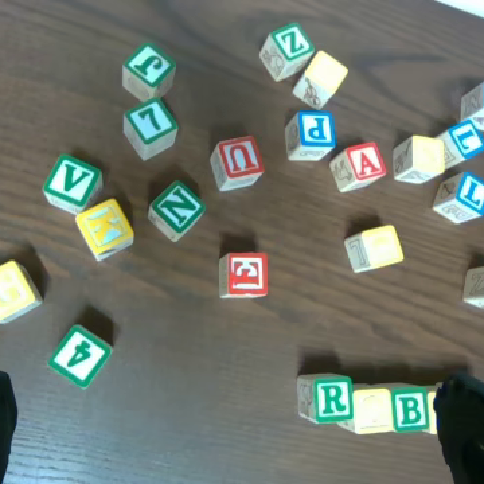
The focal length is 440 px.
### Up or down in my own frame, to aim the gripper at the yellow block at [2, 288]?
down

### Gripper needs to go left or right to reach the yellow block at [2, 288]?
left

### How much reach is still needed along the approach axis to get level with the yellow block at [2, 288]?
0.163 metres

